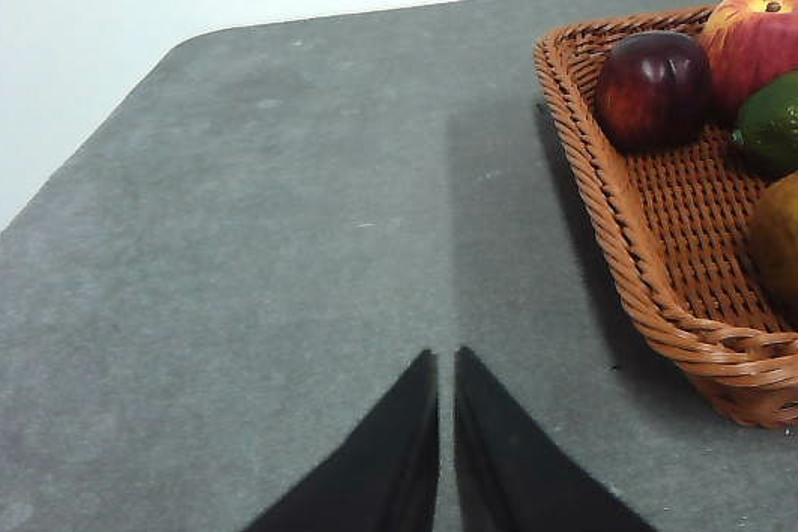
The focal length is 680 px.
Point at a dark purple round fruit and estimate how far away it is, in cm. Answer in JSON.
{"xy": [654, 87], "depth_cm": 35.4}
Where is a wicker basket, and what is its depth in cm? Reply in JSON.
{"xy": [668, 211], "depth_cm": 33.8}
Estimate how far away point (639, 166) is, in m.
0.376
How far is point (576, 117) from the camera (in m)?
0.325
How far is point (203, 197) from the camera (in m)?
0.423
